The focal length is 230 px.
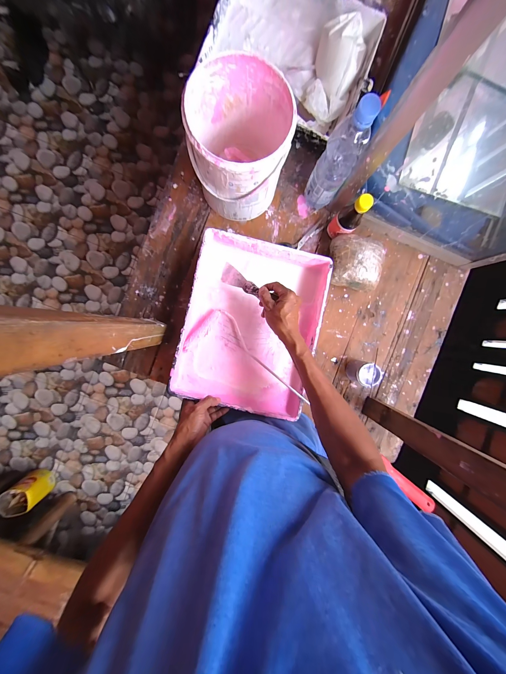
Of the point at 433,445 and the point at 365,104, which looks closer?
the point at 365,104

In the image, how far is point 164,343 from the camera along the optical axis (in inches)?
21.69

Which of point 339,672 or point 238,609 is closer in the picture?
point 339,672

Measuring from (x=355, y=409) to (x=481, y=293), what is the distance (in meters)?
0.85

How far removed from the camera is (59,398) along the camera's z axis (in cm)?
126.6

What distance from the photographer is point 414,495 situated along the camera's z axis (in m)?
0.45

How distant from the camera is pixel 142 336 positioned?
0.39m

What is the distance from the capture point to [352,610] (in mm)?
167

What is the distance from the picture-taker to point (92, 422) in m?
1.27

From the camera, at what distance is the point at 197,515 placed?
24.9 cm

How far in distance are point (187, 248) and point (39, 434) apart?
4.789 feet

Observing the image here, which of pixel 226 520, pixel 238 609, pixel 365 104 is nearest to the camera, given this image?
pixel 238 609

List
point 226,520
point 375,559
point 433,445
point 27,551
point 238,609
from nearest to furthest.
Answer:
point 238,609 < point 375,559 < point 226,520 < point 433,445 < point 27,551

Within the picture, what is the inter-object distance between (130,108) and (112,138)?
19.0 cm

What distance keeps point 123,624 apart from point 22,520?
1.72 meters

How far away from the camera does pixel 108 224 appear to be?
1244 mm

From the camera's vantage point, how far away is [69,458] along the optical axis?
4.205 feet

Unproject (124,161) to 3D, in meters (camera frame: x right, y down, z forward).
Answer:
(-0.696, -0.949, 1.228)

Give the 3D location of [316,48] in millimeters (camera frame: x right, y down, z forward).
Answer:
(147, -664, 522)

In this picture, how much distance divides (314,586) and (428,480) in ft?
3.43

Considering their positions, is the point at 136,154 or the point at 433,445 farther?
the point at 136,154

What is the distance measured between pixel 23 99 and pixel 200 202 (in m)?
1.58

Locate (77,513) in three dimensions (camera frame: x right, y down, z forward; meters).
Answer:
(-1.003, 1.012, 1.301)
